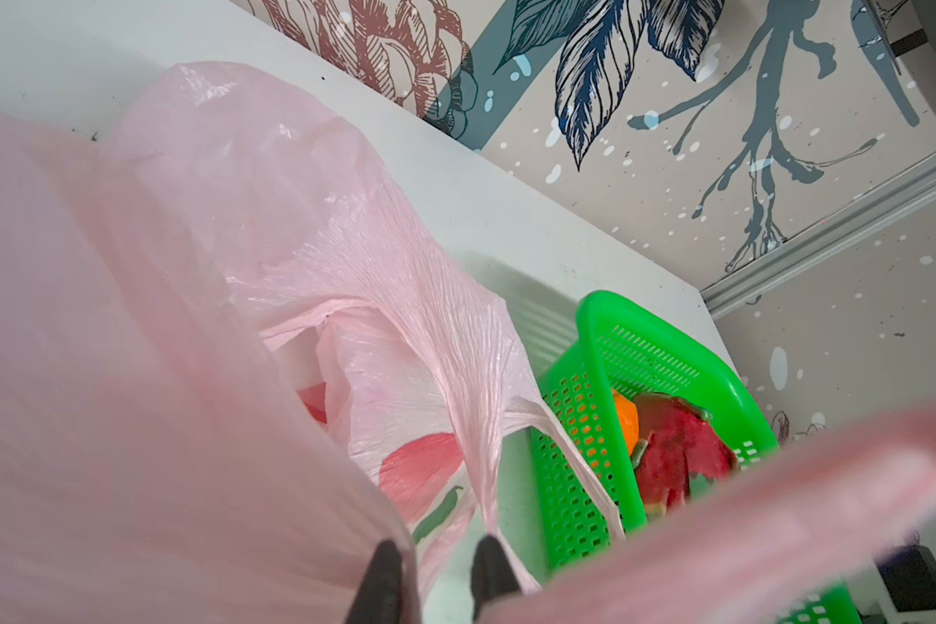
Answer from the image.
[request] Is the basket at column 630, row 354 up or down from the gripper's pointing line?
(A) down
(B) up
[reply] (A) down
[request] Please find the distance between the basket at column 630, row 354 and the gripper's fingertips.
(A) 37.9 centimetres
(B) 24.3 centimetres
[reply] (A) 37.9 centimetres
